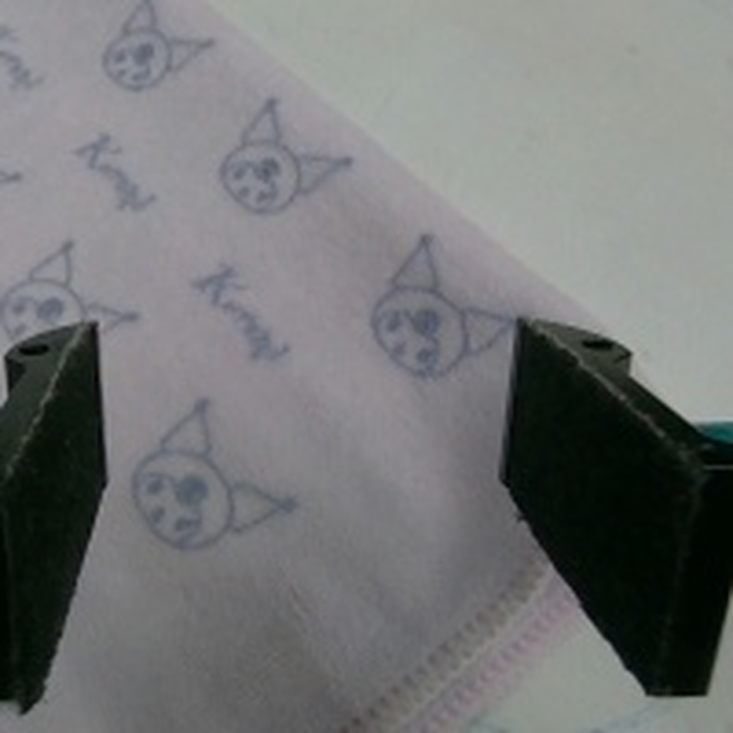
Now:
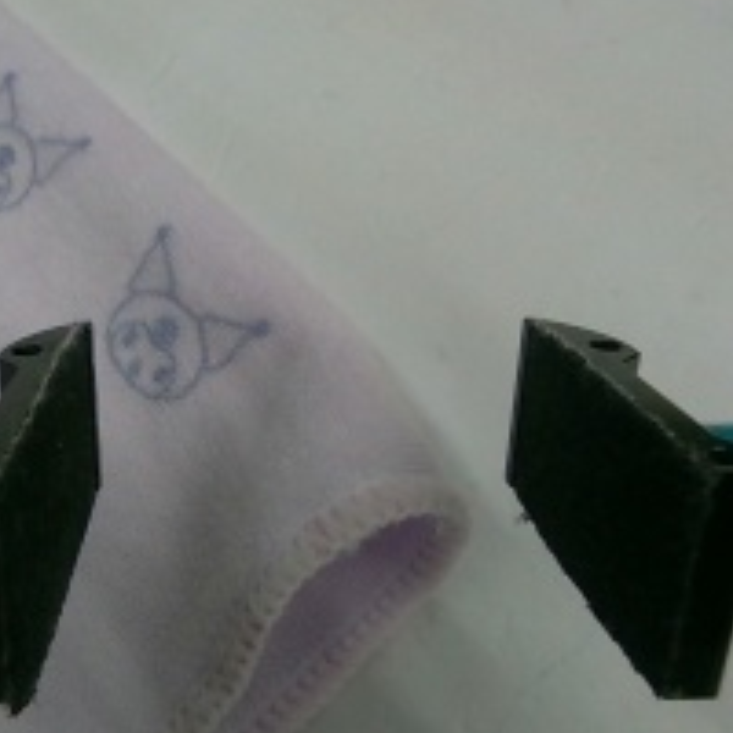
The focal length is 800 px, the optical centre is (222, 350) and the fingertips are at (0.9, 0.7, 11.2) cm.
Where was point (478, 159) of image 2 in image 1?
[667, 198]
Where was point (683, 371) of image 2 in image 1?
out of view
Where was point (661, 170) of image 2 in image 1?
out of view
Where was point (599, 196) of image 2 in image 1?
out of view
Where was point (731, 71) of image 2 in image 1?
out of view
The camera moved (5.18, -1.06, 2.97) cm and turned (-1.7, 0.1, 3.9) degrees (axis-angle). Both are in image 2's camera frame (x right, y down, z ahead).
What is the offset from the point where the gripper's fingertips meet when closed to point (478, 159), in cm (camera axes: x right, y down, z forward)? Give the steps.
In image 1: (667, 198)
Lens distortion: small
Corrected for the turn = (667, 198) rotated by (1.7, -0.1, -3.9) degrees = (656, 143)
Disparity in x = 656 - 478 = 178 px
Pixels from centre = 656 - 222 = 434 px
Depth = (focal length · move right - pixels from centre · move ahead) / disparity = (800 · 5.18 - 434 · 2.97) / 178 = (4144 - 1288.98) / 178 = 2855.02 / 178 = 16.0 cm
Right of the camera = (x - centre x) · depth / focal length = (478 - 222) · 16.0 / 800 = 5.1 cm
Down from the camera = (y - centre y) · depth / focal length = (159 - 350) · 16.0 / 800 = -3.8 cm
Offset = (right, down, depth) - fingertips = (5.1, -3.8, 16.0) - (0.9, 0.7, 11.2) = (4.2, -4.5, 4.8) cm
Is that point where the fingertips would close? no
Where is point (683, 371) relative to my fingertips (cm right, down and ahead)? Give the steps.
In image 1: out of view, so can't triangulate
Depth by eye ≈ 13.1 cm
Right of the camera = (x - centre x) · depth / focal length = (683 - 222) · 13.1 / 800 = 7.5 cm
Down from the camera = (y - centre y) · depth / focal length = (371 - 350) · 13.1 / 800 = 0.3 cm
Offset = (right, down, depth) - fingertips = (7.5, 0.3, 13.1) - (0.9, 0.7, 11.2) = (6.6, -0.4, 1.9) cm
Is that point where the fingertips would close? no
